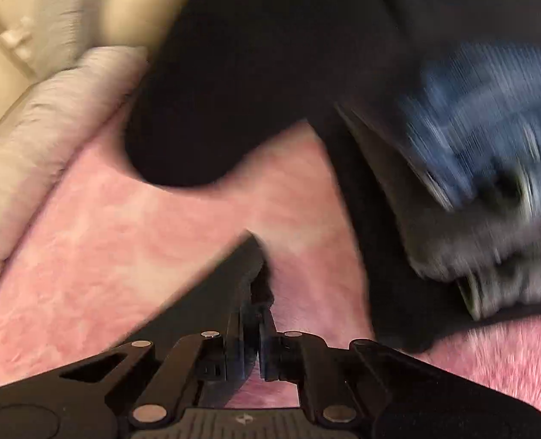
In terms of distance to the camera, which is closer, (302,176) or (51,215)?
(302,176)

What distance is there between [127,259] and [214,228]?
0.324ft

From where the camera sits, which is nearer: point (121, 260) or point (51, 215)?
point (121, 260)

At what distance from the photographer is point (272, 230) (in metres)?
0.21

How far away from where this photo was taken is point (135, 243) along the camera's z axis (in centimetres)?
27.6

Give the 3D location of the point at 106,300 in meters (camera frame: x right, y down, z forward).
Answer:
(-0.148, 0.071, 0.249)

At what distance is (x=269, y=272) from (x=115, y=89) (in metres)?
0.59

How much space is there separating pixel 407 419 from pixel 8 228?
661 millimetres

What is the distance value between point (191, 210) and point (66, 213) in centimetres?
27.9

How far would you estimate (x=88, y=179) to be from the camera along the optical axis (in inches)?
17.11

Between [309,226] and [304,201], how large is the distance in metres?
0.02

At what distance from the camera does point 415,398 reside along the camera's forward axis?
0.06 meters

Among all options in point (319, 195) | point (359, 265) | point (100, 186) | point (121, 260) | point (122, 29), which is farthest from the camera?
point (122, 29)

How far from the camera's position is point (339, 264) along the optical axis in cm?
17.6

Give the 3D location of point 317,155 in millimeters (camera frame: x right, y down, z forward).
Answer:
(37, -49, 238)

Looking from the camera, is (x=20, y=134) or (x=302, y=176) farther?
(x=20, y=134)

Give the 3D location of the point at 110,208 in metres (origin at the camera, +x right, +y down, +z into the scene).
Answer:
(-0.191, -0.017, 0.342)

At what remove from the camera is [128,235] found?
29.0 cm

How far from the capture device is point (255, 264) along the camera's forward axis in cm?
19.2

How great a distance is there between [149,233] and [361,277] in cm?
19.6

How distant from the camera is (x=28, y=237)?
1.485ft

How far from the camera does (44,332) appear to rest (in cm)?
26.5

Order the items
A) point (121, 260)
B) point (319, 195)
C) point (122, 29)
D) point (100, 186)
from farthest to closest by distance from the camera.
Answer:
point (122, 29), point (100, 186), point (121, 260), point (319, 195)
